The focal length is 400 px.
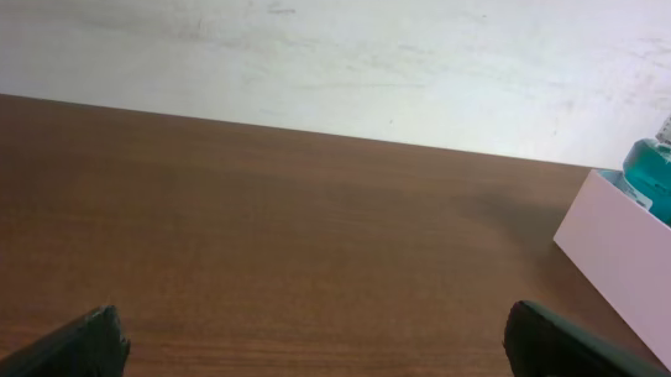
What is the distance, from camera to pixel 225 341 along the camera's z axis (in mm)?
281

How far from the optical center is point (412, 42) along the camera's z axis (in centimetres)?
56.7

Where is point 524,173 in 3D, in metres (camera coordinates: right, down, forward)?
(0.284, -0.023, 0.614)

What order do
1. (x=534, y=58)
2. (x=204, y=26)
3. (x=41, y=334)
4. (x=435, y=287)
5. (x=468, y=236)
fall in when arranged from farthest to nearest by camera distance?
1. (x=534, y=58)
2. (x=204, y=26)
3. (x=468, y=236)
4. (x=435, y=287)
5. (x=41, y=334)

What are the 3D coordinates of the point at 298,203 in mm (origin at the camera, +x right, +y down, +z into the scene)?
(-42, 16, 447)

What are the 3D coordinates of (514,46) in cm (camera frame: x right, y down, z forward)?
(25.5, -20.3, 57.5)

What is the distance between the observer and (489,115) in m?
0.63

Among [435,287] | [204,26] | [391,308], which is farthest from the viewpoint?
[204,26]

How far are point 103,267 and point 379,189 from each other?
31.0 centimetres

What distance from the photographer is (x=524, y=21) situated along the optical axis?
1.830 feet

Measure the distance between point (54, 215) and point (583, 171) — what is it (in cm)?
72.6

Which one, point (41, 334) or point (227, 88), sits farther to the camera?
point (227, 88)

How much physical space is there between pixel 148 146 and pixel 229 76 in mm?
158

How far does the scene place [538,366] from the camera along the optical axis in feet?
0.28

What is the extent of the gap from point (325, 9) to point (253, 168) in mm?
240

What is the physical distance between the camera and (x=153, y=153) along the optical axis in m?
0.49

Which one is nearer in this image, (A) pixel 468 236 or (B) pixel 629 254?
(B) pixel 629 254

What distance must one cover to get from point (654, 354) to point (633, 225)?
0.350 feet

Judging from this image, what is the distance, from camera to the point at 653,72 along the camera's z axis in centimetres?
60.2

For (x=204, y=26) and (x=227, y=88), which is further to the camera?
(x=227, y=88)

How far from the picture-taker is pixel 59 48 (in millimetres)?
550

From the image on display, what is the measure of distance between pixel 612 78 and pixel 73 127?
2.526 ft

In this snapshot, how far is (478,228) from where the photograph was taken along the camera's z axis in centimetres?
46.3
